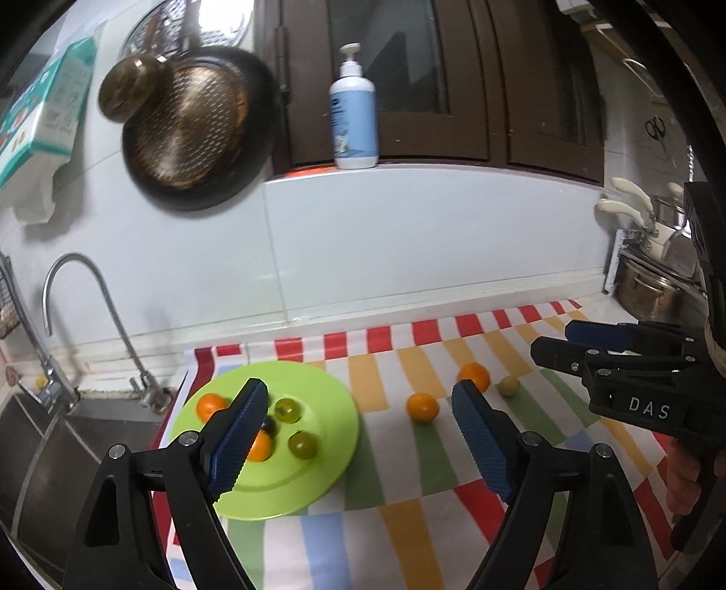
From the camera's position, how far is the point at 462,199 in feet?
1.202

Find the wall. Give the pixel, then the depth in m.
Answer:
(204, 257), 0.340 m

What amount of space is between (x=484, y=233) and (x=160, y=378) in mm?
574

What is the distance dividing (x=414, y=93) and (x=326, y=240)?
11.31 inches

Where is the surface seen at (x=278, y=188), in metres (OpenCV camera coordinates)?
(-0.102, -0.152, 0.319)

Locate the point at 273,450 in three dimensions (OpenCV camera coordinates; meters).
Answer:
(-0.089, 0.148, 0.253)

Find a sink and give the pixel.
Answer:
[55,445]

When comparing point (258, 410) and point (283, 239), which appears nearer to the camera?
point (258, 410)

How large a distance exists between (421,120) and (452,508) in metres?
0.504

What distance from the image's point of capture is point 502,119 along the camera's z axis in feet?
1.208

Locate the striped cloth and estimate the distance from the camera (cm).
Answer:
(409, 522), 18.2 cm

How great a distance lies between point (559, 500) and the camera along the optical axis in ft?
0.531

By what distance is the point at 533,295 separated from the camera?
45.1cm

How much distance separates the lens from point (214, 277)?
356mm

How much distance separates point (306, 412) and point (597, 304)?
61.7cm

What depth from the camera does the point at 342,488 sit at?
218mm

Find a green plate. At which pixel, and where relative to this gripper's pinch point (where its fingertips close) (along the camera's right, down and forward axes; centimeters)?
[318, 463], offset (-3.9, 11.2, 10.2)

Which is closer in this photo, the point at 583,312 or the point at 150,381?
the point at 150,381

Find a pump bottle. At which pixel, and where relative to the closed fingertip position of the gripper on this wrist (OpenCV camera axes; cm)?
(354,114), offset (-0.7, -28.2, 16.3)

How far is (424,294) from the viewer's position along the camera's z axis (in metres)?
0.428

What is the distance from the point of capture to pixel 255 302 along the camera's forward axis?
38.6 cm

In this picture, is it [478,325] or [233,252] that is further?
[478,325]
